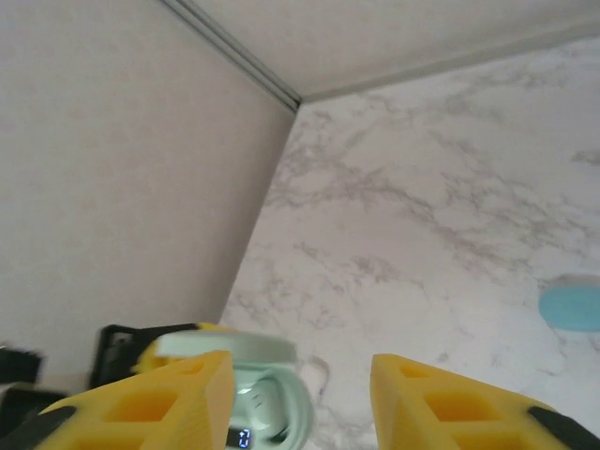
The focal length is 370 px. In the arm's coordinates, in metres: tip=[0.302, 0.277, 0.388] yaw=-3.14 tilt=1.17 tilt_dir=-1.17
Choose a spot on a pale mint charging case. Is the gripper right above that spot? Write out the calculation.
Pale mint charging case: at (274, 410)
Spot straight below the gripper: (584, 435)
Error right in the image: about -0.052 m
Error up in the image: about -0.003 m
Image right, in the arm's axes = (cos(yaw), sin(yaw)) = (cos(-3.14), sin(-3.14)) = (-1.000, -0.002)
Image up, in the arm's axes = (-sin(yaw), cos(yaw)) = (0.002, -1.000)
Move = error right * image right + error up * image up = -0.052 * (-1.000, -0.002) + (-0.003) * (0.002, -1.000) = (0.052, 0.003) m
New position = tip + move = (0.302, 0.277) + (0.052, 0.003) = (0.354, 0.280) m
Length of the move = sqrt(0.052^2 + 0.003^2) = 0.052 m
Lined up (within 0.02 m)? 0.052 >= 0.02, so no
